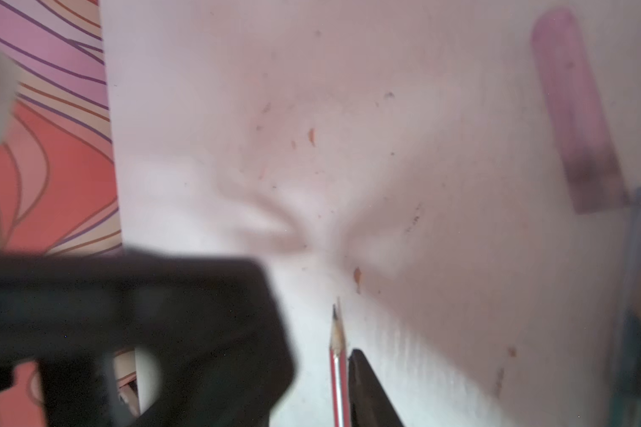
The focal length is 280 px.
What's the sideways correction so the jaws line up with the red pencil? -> Right: 0.4 inches.
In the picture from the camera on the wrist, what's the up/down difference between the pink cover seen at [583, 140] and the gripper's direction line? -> Up: 2.7 inches.
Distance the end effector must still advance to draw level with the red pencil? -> About 1.2 inches.
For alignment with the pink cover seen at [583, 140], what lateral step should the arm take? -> Right: 2.8 inches.
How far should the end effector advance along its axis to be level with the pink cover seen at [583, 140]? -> About 0.5 inches.
